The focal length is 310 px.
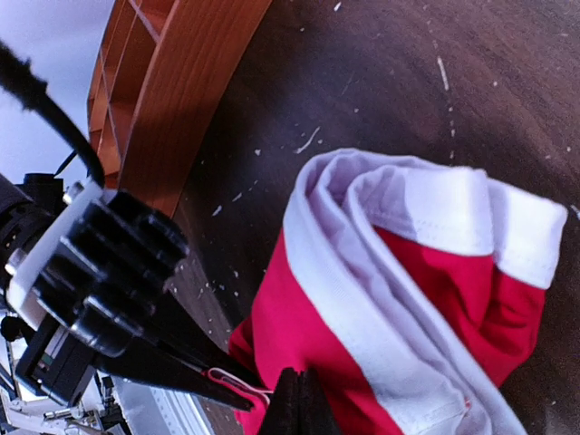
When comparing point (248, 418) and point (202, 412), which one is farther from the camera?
point (202, 412)

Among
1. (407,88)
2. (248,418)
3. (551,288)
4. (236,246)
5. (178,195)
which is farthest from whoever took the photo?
(178,195)

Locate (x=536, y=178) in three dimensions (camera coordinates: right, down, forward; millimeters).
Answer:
(70, -11, 70)

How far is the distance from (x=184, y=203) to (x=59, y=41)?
560 mm

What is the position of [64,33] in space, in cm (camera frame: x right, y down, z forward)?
(-45.9, -36.5, 42.1)

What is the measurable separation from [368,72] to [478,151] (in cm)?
5.2

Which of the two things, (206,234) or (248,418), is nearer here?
(248,418)

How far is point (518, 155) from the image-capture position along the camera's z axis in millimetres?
73

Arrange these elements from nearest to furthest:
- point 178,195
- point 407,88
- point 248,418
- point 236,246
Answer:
1. point 407,88
2. point 248,418
3. point 236,246
4. point 178,195

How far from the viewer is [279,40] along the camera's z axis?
5.54 inches

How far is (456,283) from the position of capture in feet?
0.207

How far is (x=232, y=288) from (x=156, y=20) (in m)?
0.176

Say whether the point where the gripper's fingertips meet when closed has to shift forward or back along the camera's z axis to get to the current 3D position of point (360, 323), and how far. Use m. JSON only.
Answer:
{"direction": "back", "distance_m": 0.023}

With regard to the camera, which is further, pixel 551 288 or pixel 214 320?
pixel 214 320

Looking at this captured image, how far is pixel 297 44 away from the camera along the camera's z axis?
5.22 inches

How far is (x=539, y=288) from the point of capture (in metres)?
0.055

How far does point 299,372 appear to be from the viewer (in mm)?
95

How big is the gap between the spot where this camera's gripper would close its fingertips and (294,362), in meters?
0.006

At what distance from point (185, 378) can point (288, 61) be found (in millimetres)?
154

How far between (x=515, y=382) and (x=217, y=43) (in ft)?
0.657

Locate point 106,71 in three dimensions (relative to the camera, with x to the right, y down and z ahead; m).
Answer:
(-0.189, -0.145, 0.247)

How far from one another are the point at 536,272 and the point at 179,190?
21.5 cm

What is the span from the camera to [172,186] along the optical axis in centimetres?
20.7

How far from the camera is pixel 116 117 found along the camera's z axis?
203 millimetres

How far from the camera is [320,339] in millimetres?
82

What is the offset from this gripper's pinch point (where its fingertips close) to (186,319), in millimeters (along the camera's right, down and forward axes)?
(-51, -8, 37)

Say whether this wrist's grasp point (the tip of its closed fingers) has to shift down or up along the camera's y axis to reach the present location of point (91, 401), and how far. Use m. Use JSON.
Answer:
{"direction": "down", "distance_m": 0.499}
